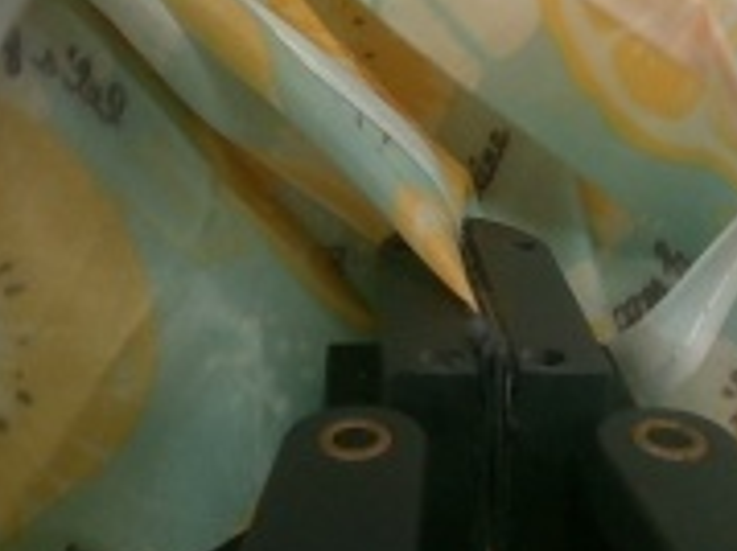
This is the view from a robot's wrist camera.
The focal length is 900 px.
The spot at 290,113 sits 9 centimetres from the camera.
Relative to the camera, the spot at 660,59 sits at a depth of 9 centimetres.
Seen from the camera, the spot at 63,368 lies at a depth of 8 centimetres.
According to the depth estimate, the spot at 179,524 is 8 centimetres from the camera.
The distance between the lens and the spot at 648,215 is 9 centimetres.
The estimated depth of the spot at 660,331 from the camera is 9 centimetres.
